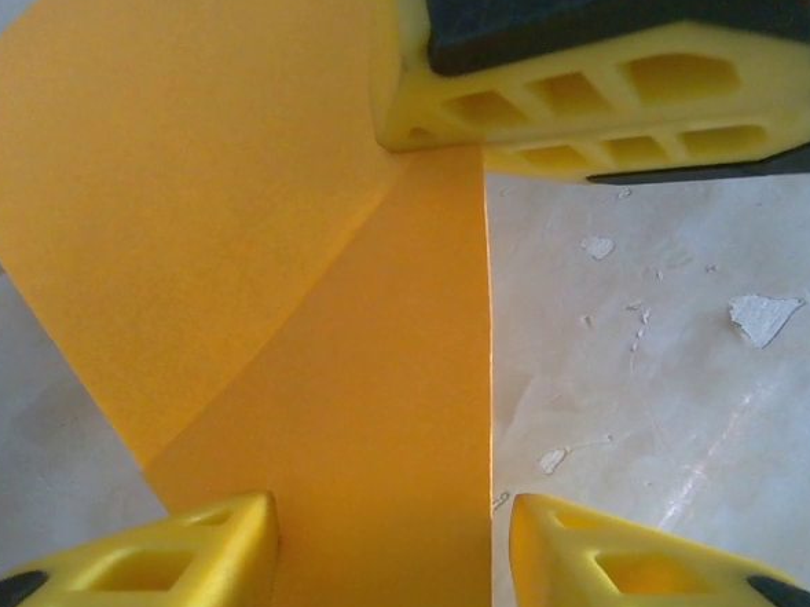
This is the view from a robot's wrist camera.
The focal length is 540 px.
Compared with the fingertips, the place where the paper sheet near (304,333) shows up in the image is higher.
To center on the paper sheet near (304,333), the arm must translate left.
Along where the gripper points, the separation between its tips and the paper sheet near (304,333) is 16 millimeters.
